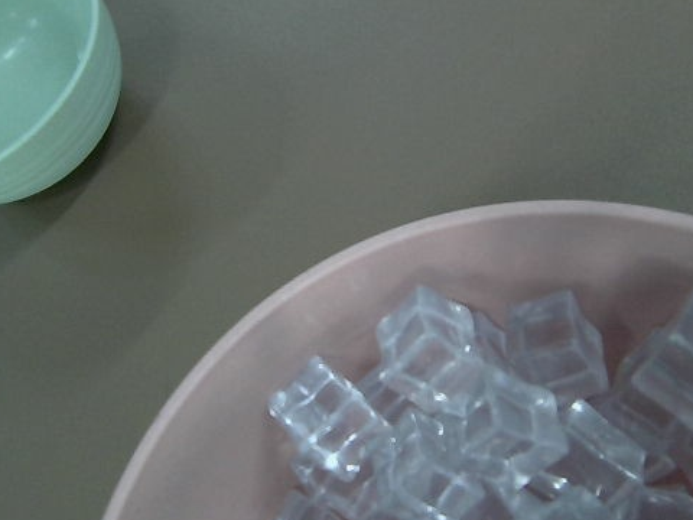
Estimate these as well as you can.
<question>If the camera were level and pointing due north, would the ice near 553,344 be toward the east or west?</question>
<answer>east</answer>
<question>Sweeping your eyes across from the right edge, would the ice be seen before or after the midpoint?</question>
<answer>before</answer>
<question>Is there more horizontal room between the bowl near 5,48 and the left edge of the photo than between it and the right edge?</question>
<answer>no</answer>
